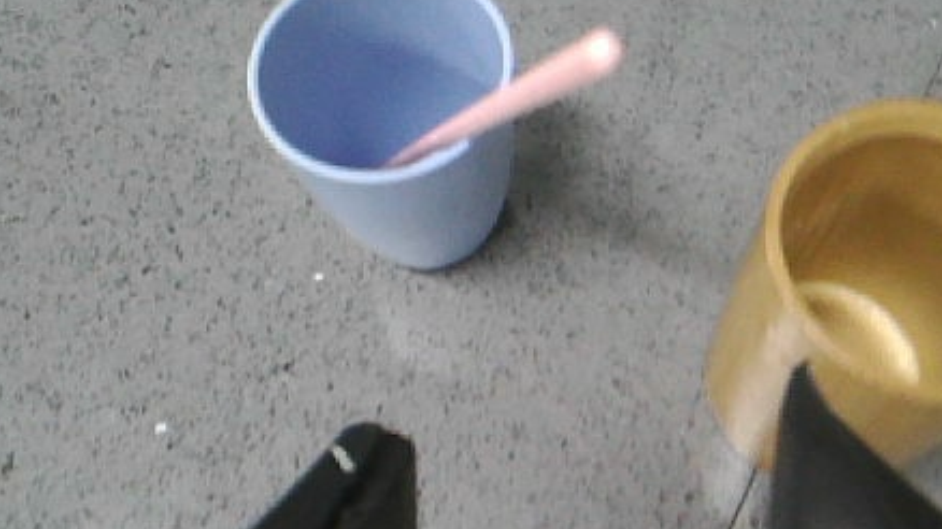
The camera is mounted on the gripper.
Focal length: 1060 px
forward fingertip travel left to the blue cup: 0.256 m
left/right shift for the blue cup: left 0.066 m
